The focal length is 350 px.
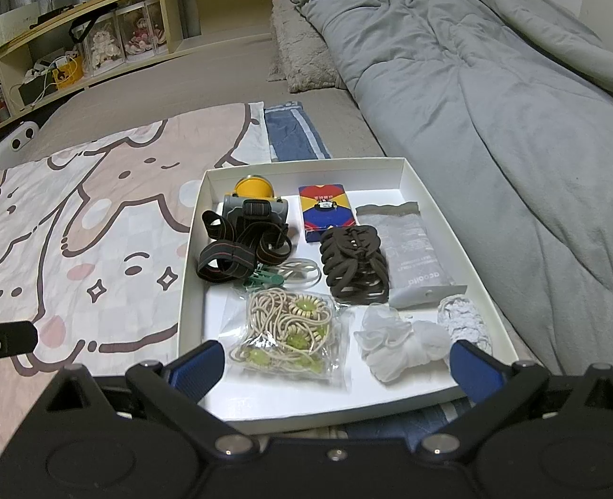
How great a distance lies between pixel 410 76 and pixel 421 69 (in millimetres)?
31

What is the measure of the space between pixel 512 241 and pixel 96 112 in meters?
0.994

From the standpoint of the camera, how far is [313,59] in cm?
74.0

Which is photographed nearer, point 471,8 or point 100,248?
point 100,248

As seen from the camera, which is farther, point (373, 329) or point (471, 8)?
point (471, 8)

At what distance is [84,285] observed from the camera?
388 mm

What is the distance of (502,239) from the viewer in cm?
32.1

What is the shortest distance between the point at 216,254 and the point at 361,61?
49.1cm

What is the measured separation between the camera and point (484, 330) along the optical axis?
0.886 ft

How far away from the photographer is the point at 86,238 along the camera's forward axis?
17.61 inches

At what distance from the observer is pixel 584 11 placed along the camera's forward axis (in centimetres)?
49.9

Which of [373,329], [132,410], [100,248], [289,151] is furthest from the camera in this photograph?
[289,151]

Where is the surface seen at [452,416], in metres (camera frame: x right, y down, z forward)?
(0.120, 0.142, 0.256)

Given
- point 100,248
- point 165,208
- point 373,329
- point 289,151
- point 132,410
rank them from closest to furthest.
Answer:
point 132,410, point 373,329, point 100,248, point 165,208, point 289,151

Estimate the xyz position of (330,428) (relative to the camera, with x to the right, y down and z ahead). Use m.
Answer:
(0.017, 0.144, 0.258)

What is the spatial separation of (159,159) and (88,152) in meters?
0.203

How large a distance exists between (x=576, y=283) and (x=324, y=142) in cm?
45.9

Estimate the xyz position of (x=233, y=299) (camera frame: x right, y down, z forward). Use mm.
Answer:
(-73, 49, 347)

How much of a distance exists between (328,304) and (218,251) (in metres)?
0.116

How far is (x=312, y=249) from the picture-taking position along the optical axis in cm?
39.6

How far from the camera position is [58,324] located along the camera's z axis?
34.6 cm

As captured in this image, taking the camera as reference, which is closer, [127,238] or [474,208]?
[474,208]

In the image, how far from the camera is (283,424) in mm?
244
